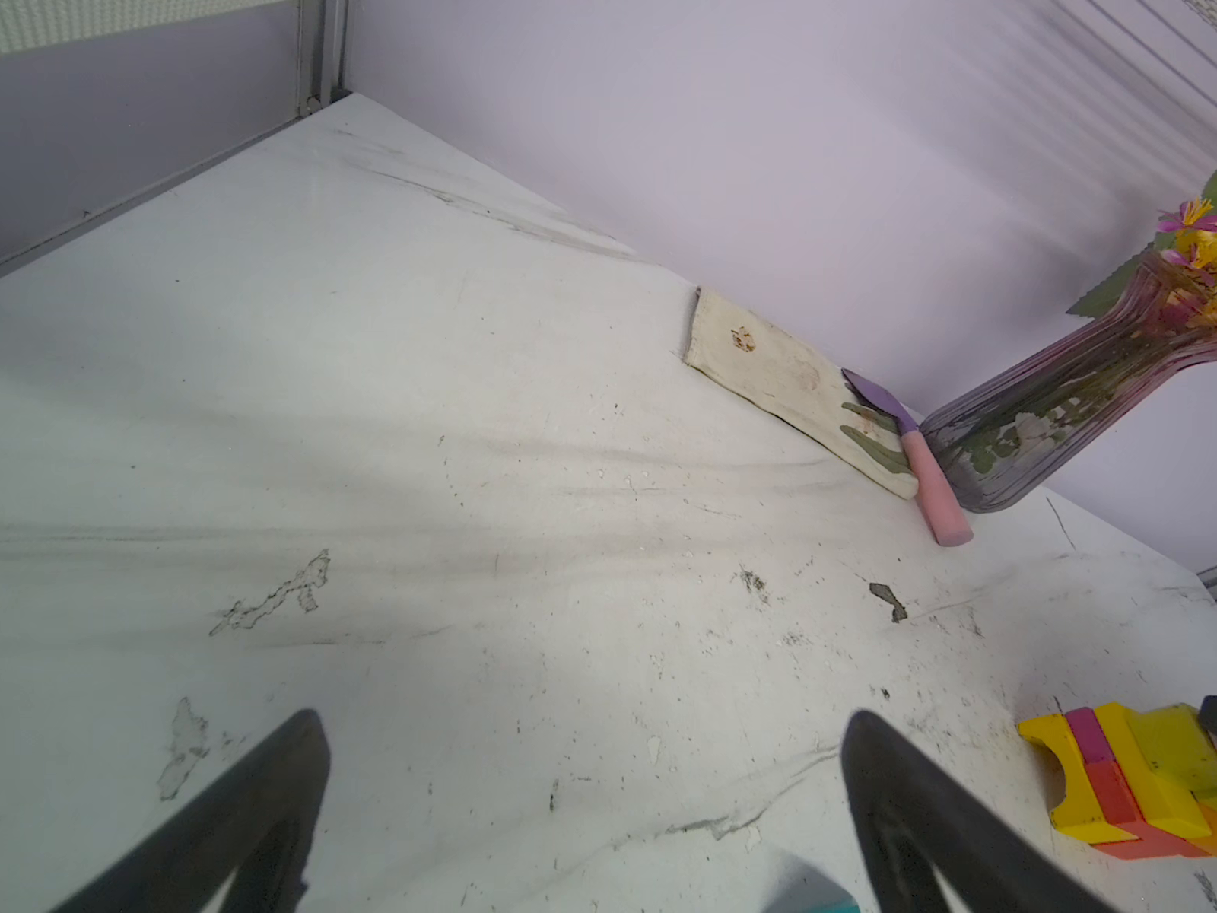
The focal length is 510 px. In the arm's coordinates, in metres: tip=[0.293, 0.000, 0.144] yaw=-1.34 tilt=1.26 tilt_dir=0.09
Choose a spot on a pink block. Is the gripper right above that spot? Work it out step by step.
Pink block: at (1088, 733)
Going straight down, the gripper lands at: (435, 858)
Gap right in the picture ≈ 0.370 m
Gap up in the picture ≈ 0.066 m
Picture right, in the arm's axes = (cos(yaw), sin(yaw)) = (cos(-1.34), sin(-1.34)) = (0.229, -0.973)
Picture up, in the arm's axes = (-sin(yaw), cos(yaw)) = (0.973, 0.229)
Move = gap right × picture right + gap up × picture up = 0.370 × (0.229, -0.973) + 0.066 × (0.973, 0.229) = (0.149, -0.345) m
New position = tip + move = (0.293, 0.000) + (0.149, -0.345) = (0.442, -0.345) m
Distance to move = √(0.149² + (-0.345)²) = 0.376 m
Lined up (within 0.02 m)? 0.376 ≥ 0.02, so no
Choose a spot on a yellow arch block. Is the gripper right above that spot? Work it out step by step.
Yellow arch block: at (1078, 815)
Going straight down, the gripper lands at: (435, 858)
Gap right in the picture ≈ 0.363 m
Gap up in the picture ≈ 0.031 m
Picture right, in the arm's axes = (cos(yaw), sin(yaw)) = (cos(-1.34), sin(-1.34)) = (0.229, -0.973)
Picture up, in the arm's axes = (-sin(yaw), cos(yaw)) = (0.973, 0.229)
Move = gap right × picture right + gap up × picture up = 0.363 × (0.229, -0.973) + 0.031 × (0.973, 0.229) = (0.113, -0.346) m
New position = tip + move = (0.293, 0.000) + (0.113, -0.346) = (0.406, -0.346) m
Distance to move = √(0.113² + (-0.346)²) = 0.364 m
Lined up (within 0.02 m)? 0.364 ≥ 0.02, so no
